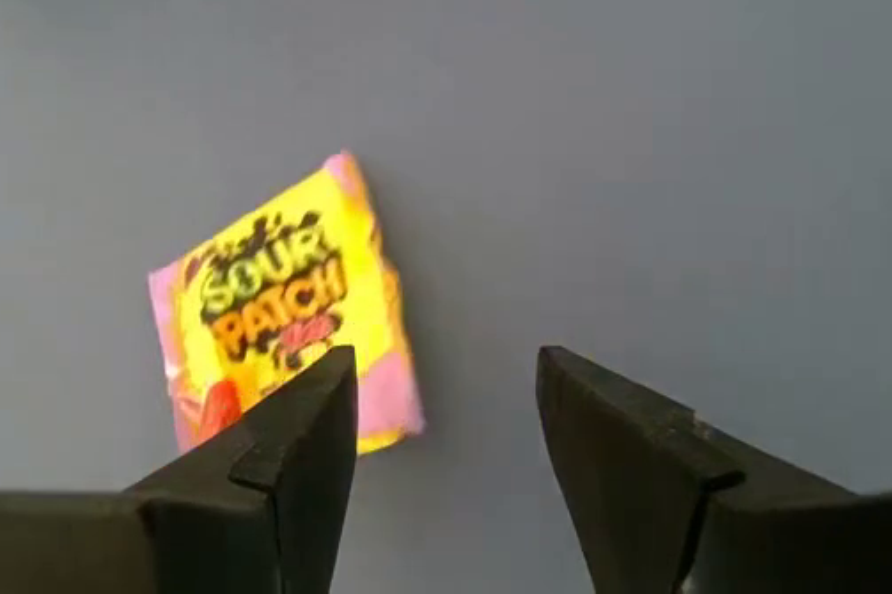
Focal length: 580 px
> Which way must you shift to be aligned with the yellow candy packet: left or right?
left
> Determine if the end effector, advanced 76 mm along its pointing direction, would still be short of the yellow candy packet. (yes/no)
no
